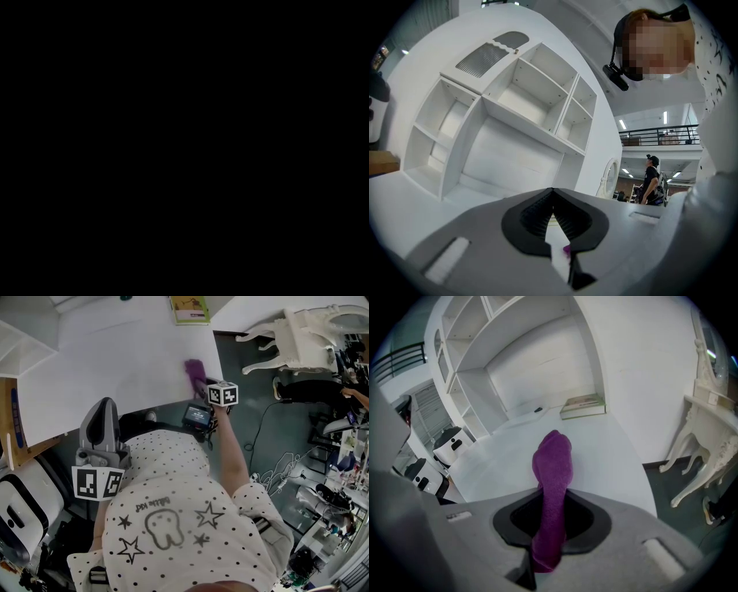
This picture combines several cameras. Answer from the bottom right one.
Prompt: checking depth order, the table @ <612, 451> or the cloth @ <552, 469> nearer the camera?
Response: cloth

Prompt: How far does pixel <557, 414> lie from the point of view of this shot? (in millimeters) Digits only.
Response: 397

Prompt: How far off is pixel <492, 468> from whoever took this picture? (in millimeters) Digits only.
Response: 221

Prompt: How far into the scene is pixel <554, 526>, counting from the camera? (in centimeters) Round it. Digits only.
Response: 7

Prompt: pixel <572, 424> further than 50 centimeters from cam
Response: nope

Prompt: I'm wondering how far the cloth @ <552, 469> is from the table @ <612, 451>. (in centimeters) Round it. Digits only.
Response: 12

